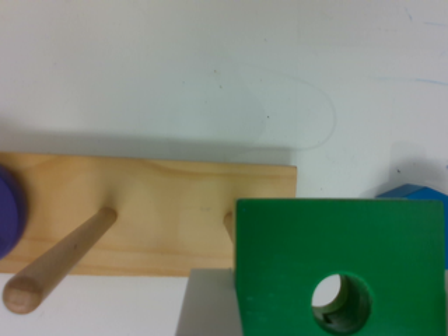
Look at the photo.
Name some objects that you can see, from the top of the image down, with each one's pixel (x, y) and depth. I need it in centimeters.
blue block: [413, 192]; 32.2 cm
purple round block: [13, 212]; 29.0 cm
wooden peg board: [171, 213]; 31.6 cm

